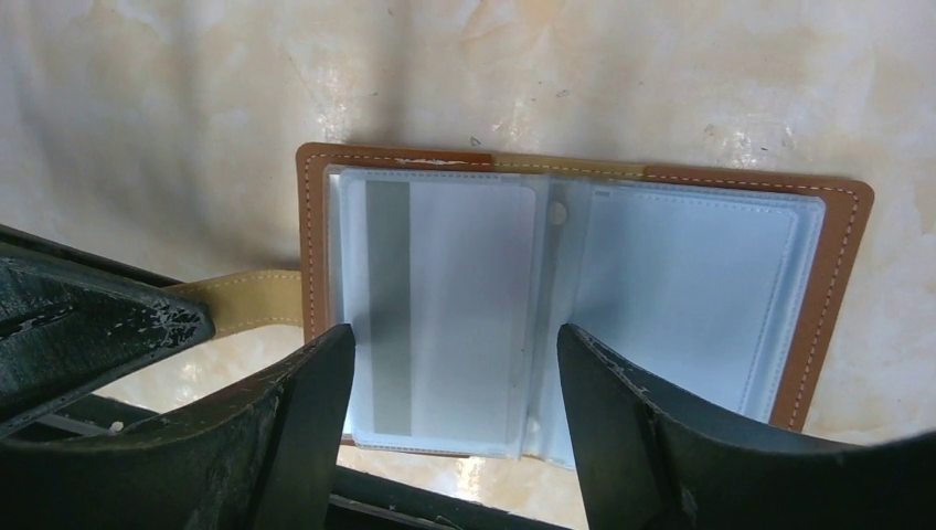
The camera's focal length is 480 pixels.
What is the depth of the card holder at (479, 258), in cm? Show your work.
Actual span ≈ 13.9 cm
Edge pixels: (332, 303), (791, 338)
Span in the image = sqrt((791 - 332)^2 + (338 - 303)^2) = 460 px
Depth = focal length * actual span / span in the image = 480 * 13.9 / 460 = 14.5 cm
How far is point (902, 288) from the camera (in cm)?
13.2
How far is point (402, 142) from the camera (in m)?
0.148
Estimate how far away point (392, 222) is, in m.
0.142
